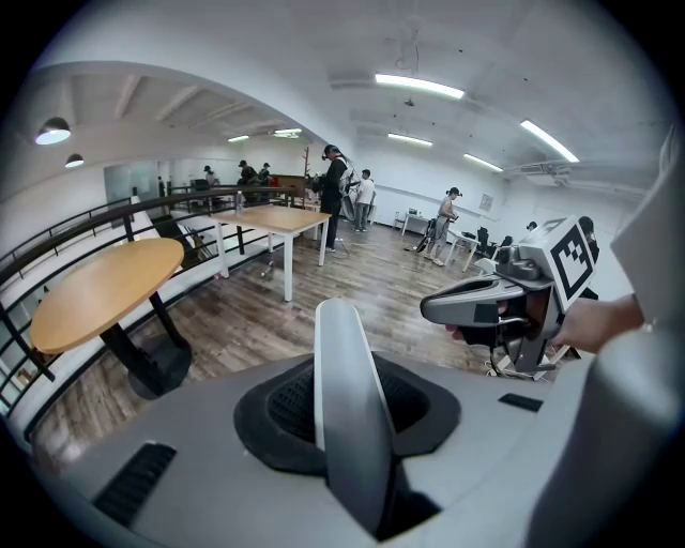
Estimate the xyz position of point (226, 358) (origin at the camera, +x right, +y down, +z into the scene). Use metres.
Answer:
(-0.832, 0.599, 0.923)

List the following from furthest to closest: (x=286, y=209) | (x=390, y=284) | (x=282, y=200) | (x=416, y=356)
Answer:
1. (x=282, y=200)
2. (x=390, y=284)
3. (x=286, y=209)
4. (x=416, y=356)

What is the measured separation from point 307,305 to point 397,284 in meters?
1.354

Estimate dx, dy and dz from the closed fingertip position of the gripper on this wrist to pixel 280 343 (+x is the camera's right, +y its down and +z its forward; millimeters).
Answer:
(-495, 484, 1041)

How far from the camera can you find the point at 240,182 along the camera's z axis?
10.419ft

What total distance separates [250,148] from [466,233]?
8606 millimetres

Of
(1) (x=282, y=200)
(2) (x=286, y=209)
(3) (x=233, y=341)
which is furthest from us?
(1) (x=282, y=200)

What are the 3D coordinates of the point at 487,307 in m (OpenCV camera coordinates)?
(0.135, 0.032, 0.121)

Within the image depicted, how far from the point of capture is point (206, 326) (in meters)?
1.079

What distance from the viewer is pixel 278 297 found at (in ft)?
5.283

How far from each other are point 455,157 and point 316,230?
5.637 meters

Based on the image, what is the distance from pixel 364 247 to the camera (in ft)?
11.298

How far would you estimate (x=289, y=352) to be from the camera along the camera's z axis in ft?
3.589

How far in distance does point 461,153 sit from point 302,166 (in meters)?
5.749

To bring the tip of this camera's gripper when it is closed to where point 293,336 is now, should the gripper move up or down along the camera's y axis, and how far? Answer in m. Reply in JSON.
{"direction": "down", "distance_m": 0.456}

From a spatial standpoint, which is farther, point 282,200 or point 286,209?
point 282,200

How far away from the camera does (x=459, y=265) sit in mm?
3627

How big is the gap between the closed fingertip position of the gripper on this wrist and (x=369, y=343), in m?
1.329

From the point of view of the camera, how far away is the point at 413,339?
54.85 inches

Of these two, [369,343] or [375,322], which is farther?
[375,322]

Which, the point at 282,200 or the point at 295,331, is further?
the point at 282,200

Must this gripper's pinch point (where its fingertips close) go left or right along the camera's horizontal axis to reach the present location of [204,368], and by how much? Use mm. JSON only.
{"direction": "left", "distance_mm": 950}

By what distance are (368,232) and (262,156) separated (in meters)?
5.662

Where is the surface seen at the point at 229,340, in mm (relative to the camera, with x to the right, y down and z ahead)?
(-883, 520, 1047)

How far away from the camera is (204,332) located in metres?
1.035

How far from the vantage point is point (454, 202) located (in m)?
5.022

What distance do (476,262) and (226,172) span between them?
924.3cm
